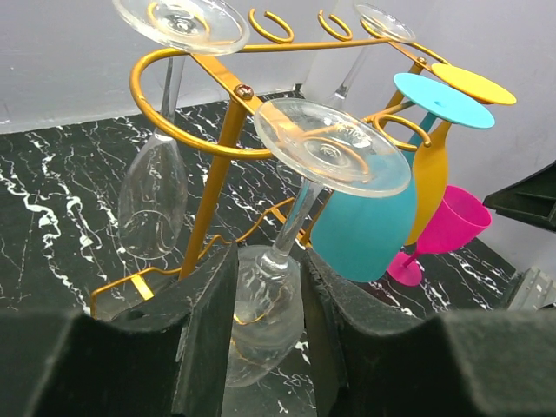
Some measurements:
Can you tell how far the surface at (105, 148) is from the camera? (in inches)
Approximately 22.8 inches.

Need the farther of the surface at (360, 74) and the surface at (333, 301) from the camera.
The surface at (360, 74) is more distant.

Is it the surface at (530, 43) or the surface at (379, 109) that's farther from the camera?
The surface at (379, 109) lies farther out.

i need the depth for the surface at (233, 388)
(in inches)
I'd estimate 15.0 inches.

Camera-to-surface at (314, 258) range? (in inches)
That's 5.0 inches.

